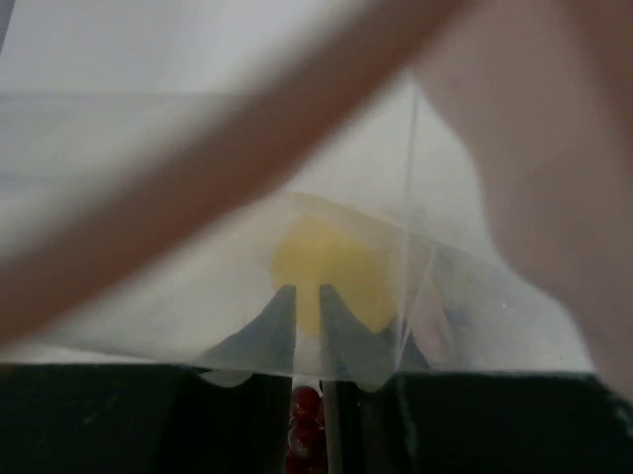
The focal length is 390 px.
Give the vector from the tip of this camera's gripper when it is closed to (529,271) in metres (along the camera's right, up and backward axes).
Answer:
(0.141, 0.000, -0.098)

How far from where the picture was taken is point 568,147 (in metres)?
0.26

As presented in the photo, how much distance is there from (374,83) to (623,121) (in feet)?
0.56

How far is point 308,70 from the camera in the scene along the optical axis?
0.33 m

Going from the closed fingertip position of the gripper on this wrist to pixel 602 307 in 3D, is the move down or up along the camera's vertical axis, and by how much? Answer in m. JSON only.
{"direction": "down", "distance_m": 0.021}

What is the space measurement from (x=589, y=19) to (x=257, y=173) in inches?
10.48

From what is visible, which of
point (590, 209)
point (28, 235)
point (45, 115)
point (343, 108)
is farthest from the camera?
point (45, 115)

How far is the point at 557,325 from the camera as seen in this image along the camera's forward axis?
0.24 m

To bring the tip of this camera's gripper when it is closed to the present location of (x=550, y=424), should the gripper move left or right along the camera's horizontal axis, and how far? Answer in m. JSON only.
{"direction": "right", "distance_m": 0.023}

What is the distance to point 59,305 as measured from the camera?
1.184 feet

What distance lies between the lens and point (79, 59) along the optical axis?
0.44 meters

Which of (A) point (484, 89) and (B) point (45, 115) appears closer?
(A) point (484, 89)

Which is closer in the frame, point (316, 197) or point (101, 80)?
point (316, 197)

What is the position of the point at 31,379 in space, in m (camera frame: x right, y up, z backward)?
(-0.025, -0.012, -0.033)

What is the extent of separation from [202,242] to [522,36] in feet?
0.97

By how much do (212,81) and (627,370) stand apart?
386 mm

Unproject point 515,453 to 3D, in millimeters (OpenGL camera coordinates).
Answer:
(15, -17, -30)

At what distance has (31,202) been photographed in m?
0.41

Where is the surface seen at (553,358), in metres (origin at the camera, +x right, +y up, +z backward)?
(0.144, -0.072, -0.233)

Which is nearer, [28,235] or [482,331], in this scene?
[482,331]

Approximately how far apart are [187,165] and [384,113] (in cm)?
18.1

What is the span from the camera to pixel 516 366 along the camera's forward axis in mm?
237

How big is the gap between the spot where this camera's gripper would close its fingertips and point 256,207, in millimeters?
184

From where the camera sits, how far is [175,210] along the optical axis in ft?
1.13

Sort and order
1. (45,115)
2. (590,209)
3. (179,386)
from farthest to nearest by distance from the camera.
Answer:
(45,115)
(590,209)
(179,386)

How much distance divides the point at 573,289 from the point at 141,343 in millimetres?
323

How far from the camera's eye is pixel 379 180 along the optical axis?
0.959 ft
